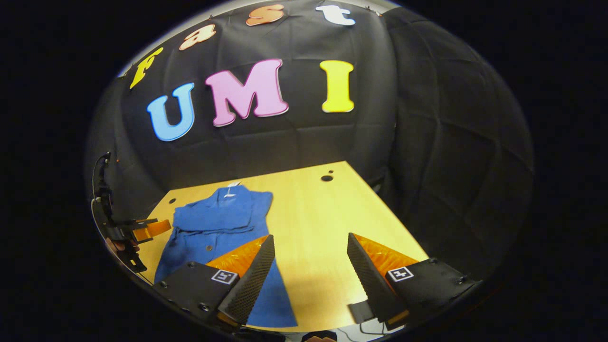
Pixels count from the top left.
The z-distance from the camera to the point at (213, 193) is 64.5 cm.
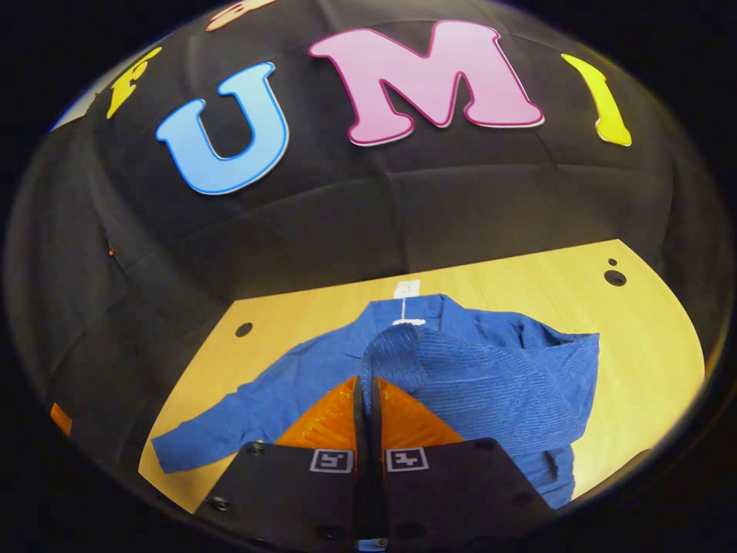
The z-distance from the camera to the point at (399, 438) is 7.6 cm.
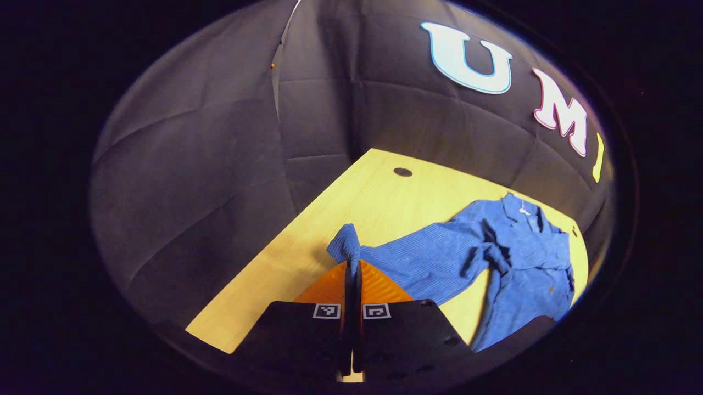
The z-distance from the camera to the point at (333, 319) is 6.2 cm.
